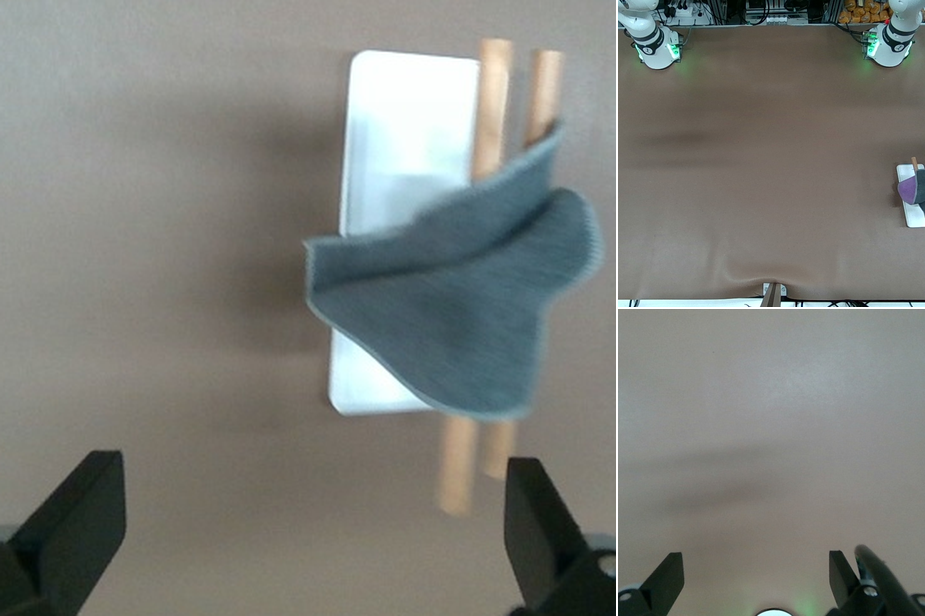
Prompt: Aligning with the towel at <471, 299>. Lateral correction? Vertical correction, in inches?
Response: You'd go 2.6 in right and 0.9 in up.

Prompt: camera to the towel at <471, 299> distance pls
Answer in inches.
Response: Approximately 12.3 in.

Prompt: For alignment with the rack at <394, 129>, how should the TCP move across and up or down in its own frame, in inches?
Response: Just 1.3 in right and 4.5 in up.

